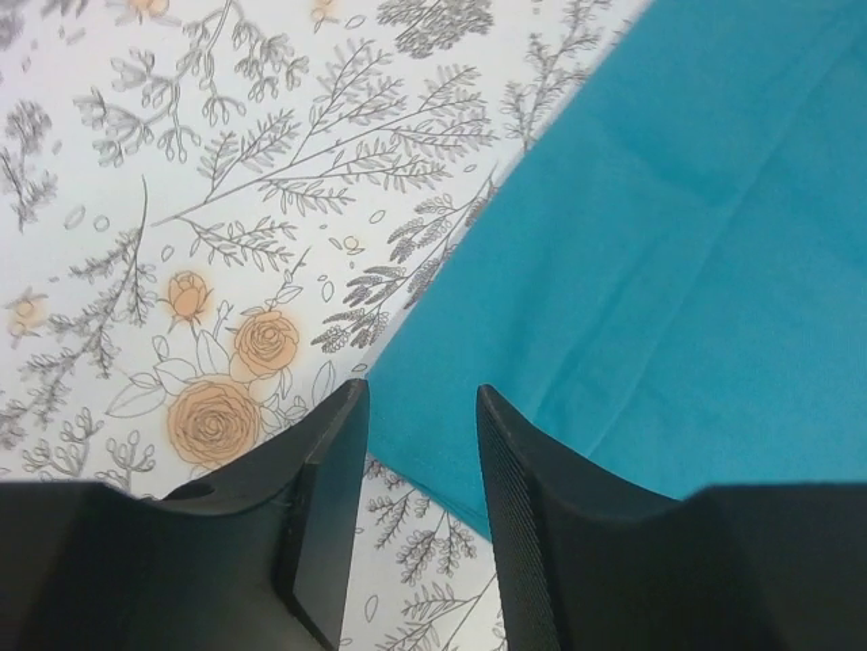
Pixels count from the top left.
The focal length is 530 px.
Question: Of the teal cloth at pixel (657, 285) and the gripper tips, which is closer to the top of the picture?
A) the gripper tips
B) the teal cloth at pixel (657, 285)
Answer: B

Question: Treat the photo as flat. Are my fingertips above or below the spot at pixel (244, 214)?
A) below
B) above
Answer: A

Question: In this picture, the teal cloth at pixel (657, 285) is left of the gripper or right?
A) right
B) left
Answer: A

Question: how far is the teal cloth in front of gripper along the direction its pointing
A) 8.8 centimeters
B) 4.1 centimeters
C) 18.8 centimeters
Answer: A

